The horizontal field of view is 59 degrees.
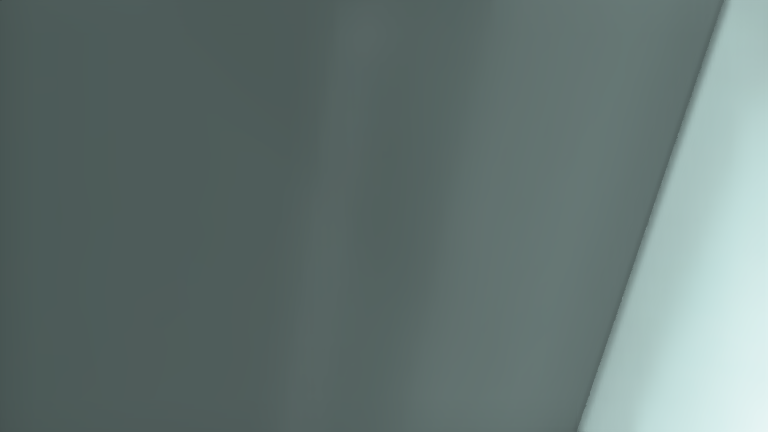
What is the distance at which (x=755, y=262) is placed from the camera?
507mm

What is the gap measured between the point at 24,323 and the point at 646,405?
558 mm

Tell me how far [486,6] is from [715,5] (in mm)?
318

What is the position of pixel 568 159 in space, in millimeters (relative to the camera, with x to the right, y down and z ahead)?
(93, -29, 346)

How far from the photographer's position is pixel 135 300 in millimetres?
153

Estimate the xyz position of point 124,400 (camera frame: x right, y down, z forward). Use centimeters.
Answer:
(-6.1, 4.4, 16.1)

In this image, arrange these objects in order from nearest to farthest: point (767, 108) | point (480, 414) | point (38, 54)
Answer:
point (38, 54), point (480, 414), point (767, 108)

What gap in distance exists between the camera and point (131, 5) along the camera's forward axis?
0.414 feet

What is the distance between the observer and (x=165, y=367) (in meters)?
0.17

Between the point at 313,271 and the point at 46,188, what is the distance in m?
0.09

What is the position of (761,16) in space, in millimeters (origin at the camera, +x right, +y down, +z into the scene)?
(260, -137, 470)

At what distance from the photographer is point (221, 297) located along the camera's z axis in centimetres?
17.5

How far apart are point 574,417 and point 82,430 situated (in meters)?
0.52

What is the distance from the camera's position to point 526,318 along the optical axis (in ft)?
1.27

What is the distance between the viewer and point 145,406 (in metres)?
0.17

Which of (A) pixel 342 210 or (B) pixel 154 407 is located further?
(A) pixel 342 210

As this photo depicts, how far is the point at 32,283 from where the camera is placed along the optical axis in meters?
0.13

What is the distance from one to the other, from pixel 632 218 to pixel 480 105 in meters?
0.30

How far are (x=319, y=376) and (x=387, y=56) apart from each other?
0.352 feet

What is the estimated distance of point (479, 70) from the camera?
0.786ft

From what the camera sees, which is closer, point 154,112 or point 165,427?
point 154,112

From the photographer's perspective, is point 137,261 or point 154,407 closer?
point 137,261

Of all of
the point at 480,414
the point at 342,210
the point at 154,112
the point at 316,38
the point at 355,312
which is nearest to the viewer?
the point at 154,112
